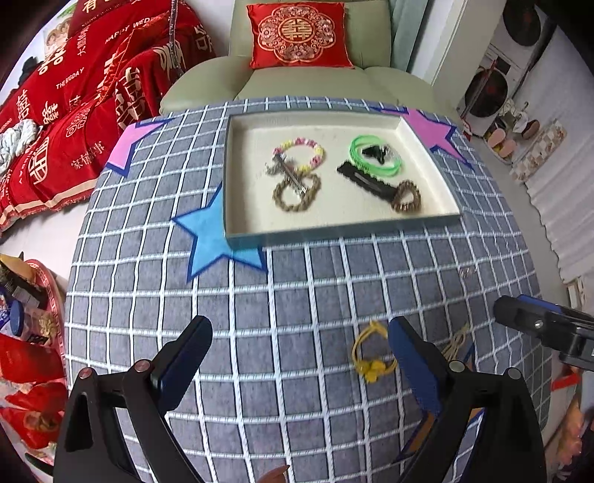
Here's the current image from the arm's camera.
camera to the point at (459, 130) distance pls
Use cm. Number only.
39.4
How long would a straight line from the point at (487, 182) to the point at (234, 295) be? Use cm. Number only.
49.1
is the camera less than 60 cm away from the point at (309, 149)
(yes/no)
yes
